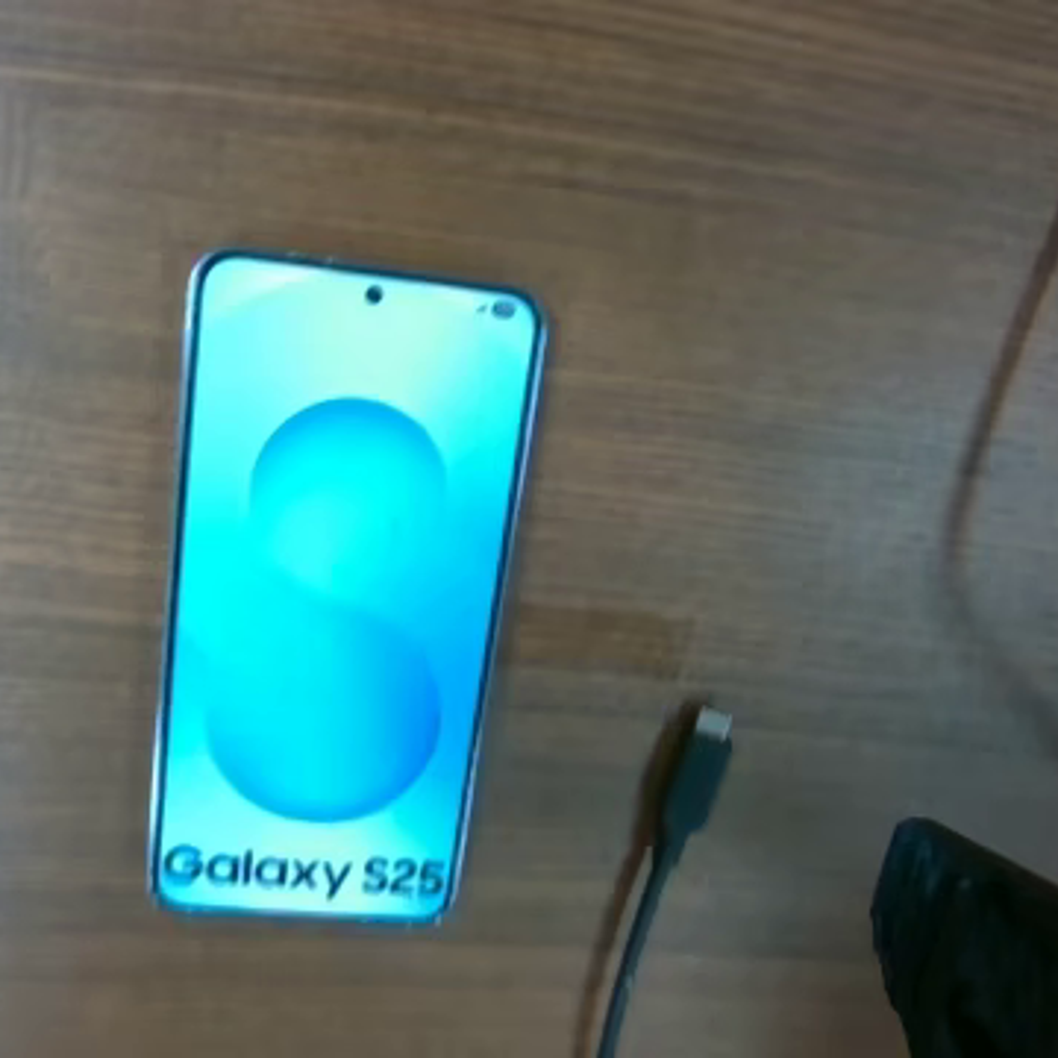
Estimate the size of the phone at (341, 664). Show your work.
True span ≈ 14.4 cm
Edge pixels: (323, 914), (370, 272)
Span in pixels = √((370 − 323)² + (914 − 272)²) = 644 px
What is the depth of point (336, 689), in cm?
20.7
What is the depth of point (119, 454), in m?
0.197
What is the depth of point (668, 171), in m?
0.198
